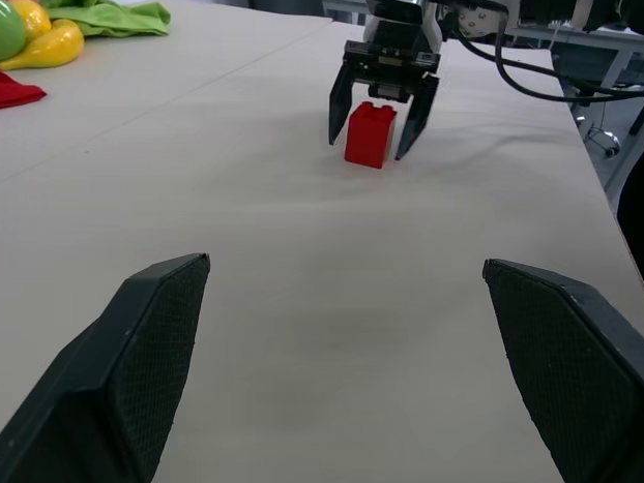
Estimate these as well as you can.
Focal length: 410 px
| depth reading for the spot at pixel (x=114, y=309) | 3 inches |
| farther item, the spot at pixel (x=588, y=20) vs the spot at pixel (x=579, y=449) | the spot at pixel (x=588, y=20) |
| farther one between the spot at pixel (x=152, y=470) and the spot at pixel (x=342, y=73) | the spot at pixel (x=342, y=73) |
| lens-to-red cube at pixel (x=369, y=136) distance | 12 inches |
